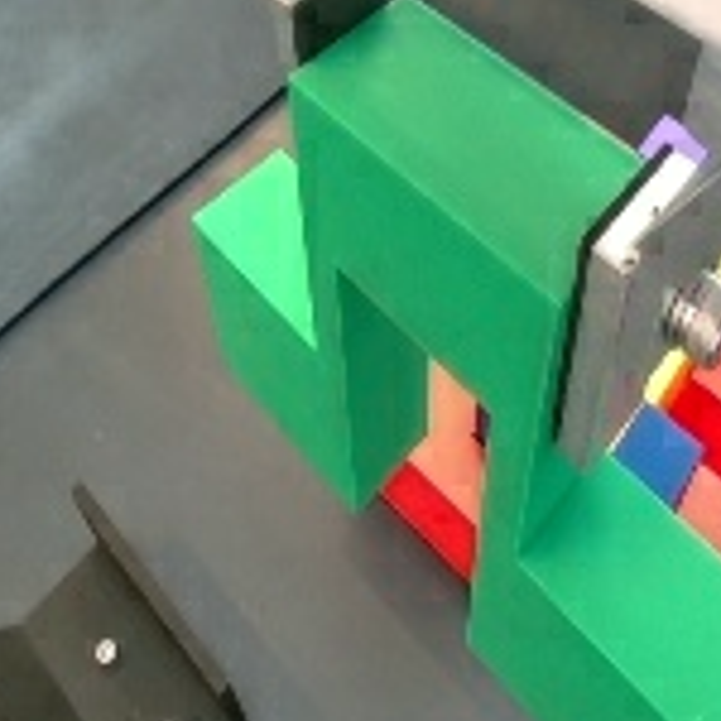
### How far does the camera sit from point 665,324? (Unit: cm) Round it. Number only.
11

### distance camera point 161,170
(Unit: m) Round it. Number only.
0.56

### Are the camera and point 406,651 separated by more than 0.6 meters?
No

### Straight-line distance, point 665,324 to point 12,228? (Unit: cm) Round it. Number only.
49

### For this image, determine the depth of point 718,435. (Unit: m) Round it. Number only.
0.40

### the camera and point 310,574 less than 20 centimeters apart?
No

